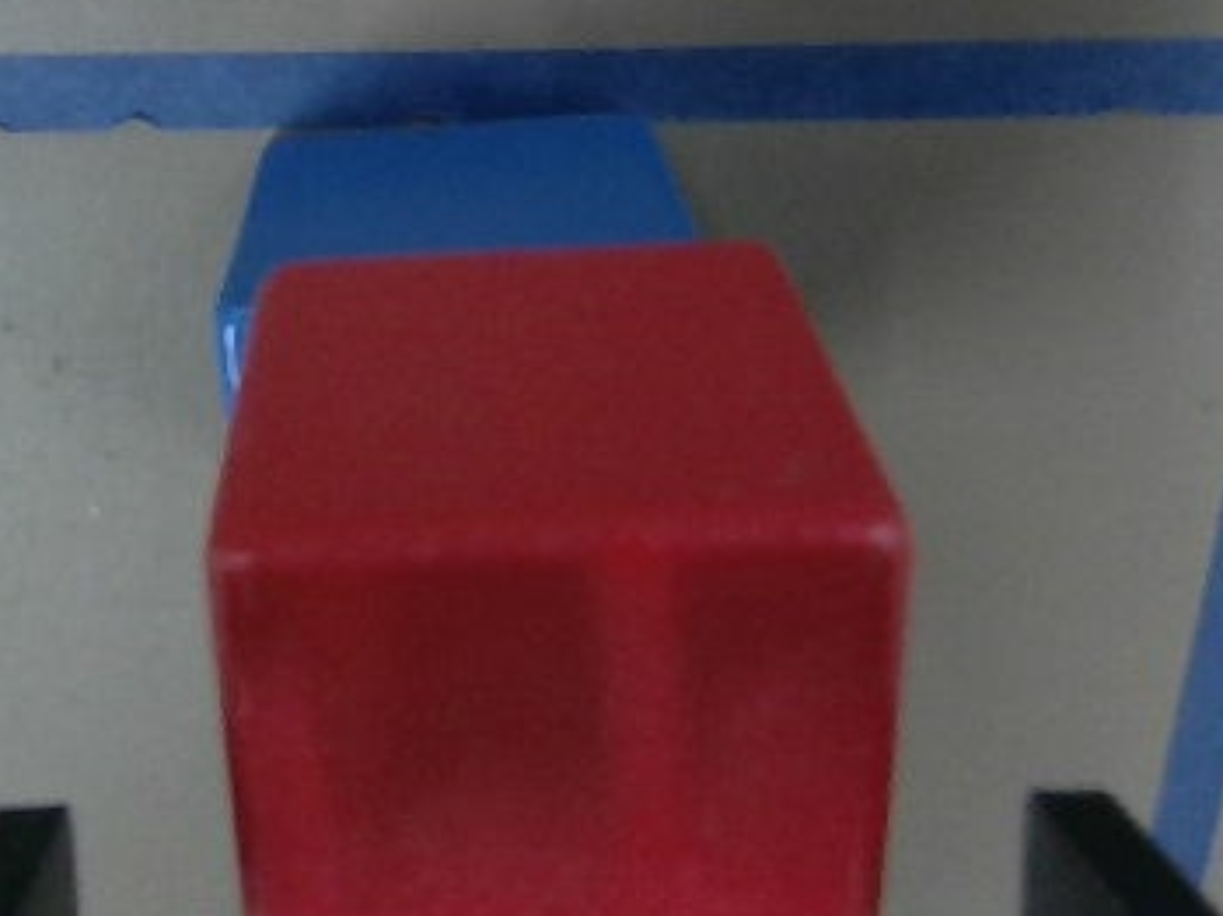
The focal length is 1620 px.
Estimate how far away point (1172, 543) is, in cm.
22.8
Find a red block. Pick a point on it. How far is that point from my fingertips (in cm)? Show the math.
Where the fingertips would meet: at (540, 844), depth ~ 16.0 cm
Red block: at (564, 543), depth ~ 11.5 cm
Ahead = object depth - fingertip depth = 11.5 - 16.0 = -4.5 cm
Right of the fingertips ~ -0.2 cm
Down from the fingertips ~ -3.8 cm
Straight-line distance = sqrt(ahead**2 + right**2 + down**2) = sqrt((-4.5)**2 + (-0.2)**2 + (-3.8)**2) = 5.9 cm
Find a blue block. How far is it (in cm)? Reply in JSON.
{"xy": [564, 183], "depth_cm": 18.0}
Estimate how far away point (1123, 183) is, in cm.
20.6
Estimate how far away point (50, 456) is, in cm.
22.2
